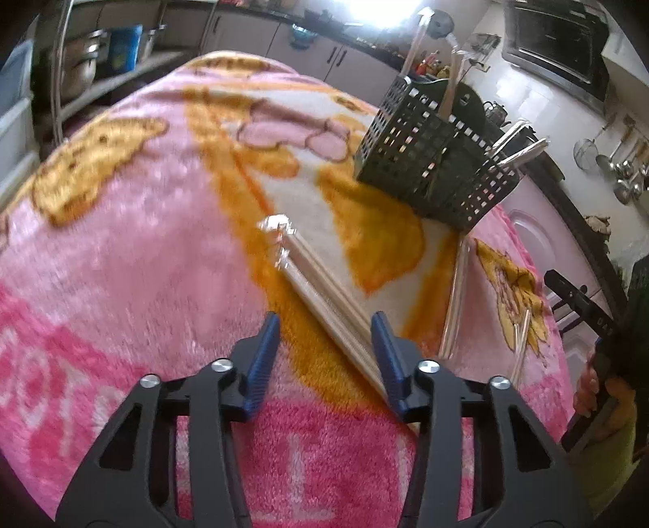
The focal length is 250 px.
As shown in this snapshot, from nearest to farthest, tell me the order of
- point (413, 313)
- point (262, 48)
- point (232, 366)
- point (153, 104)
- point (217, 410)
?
point (217, 410) → point (232, 366) → point (413, 313) → point (153, 104) → point (262, 48)

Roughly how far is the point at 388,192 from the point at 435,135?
83mm

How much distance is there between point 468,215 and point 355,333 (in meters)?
0.234

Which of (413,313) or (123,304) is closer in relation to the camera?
(123,304)

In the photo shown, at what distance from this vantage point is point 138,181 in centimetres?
13.9

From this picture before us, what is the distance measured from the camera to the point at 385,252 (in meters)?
0.205

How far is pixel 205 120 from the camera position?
0.704 feet

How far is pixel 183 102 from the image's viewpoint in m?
0.222

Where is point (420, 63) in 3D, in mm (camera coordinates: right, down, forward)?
(740, -1505, 1378)

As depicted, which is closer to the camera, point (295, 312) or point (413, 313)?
point (295, 312)

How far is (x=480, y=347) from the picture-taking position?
188 mm

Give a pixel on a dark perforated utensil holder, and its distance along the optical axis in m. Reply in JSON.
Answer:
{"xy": [438, 171], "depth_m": 0.239}

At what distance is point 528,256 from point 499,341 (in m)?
0.373

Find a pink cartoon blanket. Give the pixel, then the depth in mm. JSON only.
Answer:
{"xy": [142, 252], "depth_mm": 116}

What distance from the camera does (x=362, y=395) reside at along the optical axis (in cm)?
12.3

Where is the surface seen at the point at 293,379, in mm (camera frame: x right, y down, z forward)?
(-15, 60, 115)

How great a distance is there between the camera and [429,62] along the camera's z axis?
130.0 cm

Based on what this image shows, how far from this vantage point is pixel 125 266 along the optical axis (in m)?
0.106

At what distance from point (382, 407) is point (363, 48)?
1719 mm
